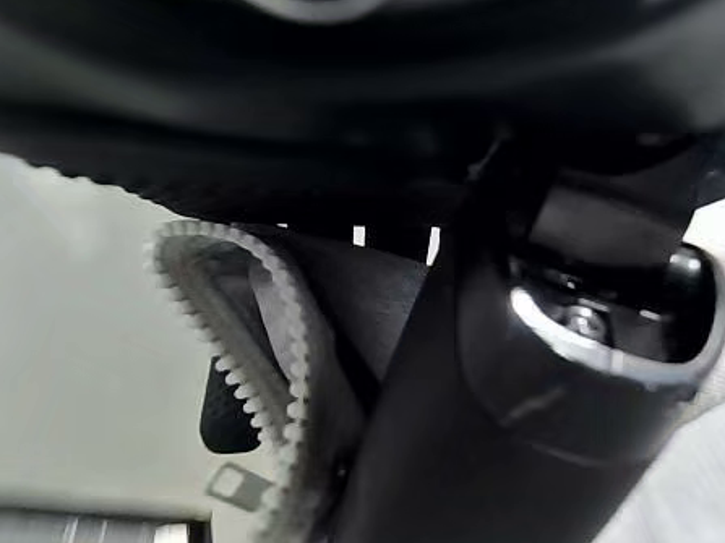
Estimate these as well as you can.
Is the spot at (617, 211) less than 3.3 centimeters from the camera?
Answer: No
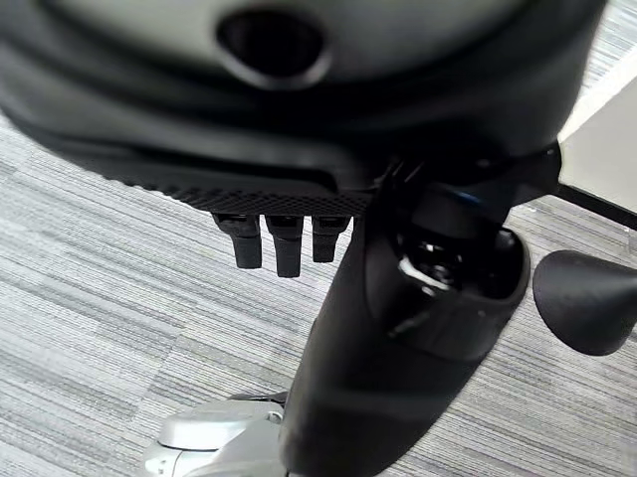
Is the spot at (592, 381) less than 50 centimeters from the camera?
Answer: No
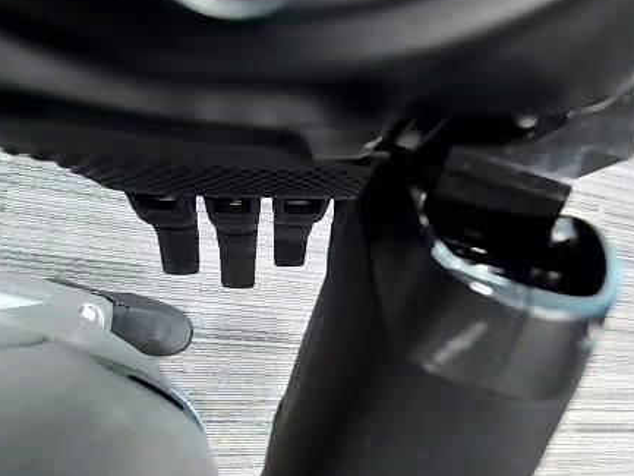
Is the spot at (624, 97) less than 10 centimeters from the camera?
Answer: Yes
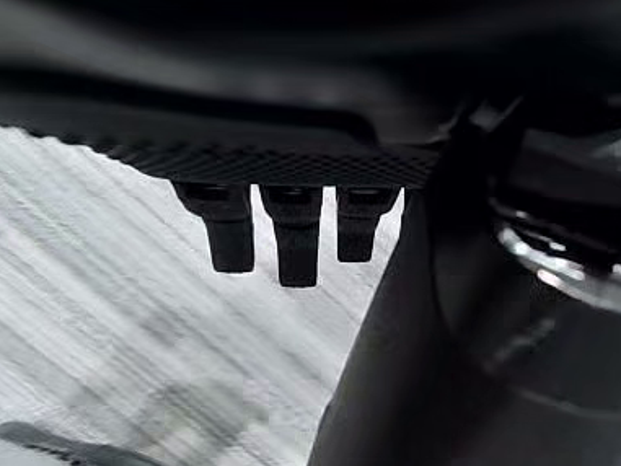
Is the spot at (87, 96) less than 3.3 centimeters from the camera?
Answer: No
